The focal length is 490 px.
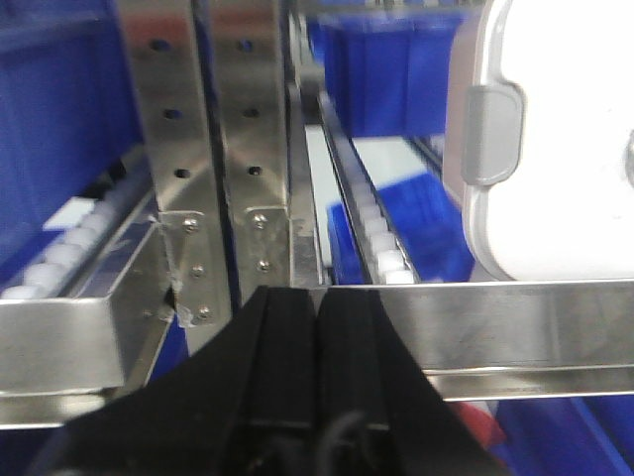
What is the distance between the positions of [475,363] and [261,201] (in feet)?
0.679

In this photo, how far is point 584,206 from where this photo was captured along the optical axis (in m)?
0.331

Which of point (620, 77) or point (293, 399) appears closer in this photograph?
point (293, 399)

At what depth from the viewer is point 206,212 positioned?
1.341ft

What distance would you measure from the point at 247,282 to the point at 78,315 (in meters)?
0.179

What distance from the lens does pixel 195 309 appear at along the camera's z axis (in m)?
0.462

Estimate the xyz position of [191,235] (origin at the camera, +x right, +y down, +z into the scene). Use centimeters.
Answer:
(-9.8, 1.7, 41.9)

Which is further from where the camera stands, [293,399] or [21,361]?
[21,361]

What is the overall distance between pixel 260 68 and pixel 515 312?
0.794 feet

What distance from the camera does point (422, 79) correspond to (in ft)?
2.571

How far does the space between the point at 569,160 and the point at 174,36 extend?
10.77 inches

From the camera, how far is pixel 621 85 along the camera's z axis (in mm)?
308

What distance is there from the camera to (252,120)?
374 millimetres

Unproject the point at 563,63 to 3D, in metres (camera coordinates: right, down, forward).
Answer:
(0.157, -0.093, 0.302)

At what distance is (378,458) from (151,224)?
0.363 m

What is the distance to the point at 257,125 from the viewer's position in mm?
377

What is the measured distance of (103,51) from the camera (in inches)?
22.64

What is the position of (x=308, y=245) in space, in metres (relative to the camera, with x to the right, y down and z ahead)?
(0.002, 0.023, 0.371)

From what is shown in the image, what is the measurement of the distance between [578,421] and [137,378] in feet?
2.279

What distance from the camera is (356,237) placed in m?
0.465

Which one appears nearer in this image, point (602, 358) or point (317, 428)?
point (317, 428)
